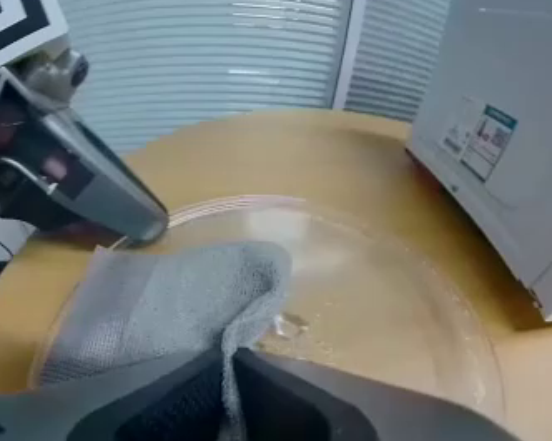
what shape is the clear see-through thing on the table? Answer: It's round, like a big flat disc.
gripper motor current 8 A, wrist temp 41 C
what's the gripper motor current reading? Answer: 8 A
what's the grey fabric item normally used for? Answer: wiping and cleaning
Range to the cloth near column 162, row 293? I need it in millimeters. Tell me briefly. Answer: I'd say 117mm.
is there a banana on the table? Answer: no, no banana
